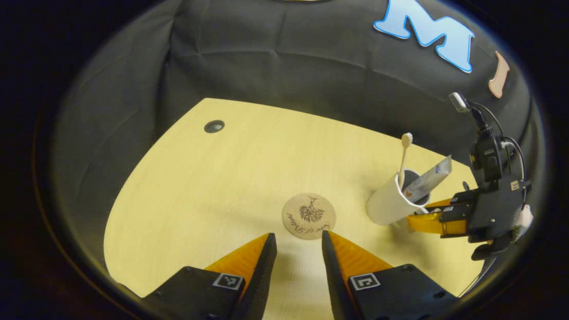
(1) Would you say the point at (234, 177) sits under 20 centimetres away from the camera?
Solution: no
(2) Would you say the point at (259, 176) sits under 40 centimetres away from the camera?
Solution: yes
(3) Would you say the point at (234, 225) sits under 16 centimetres away from the camera?
Solution: no
(4) Would you say the point at (369, 232) sits under 50 centimetres away from the camera?
Solution: yes
(5) Would you say the point at (214, 194) sits under 20 centimetres away from the camera?
Solution: no
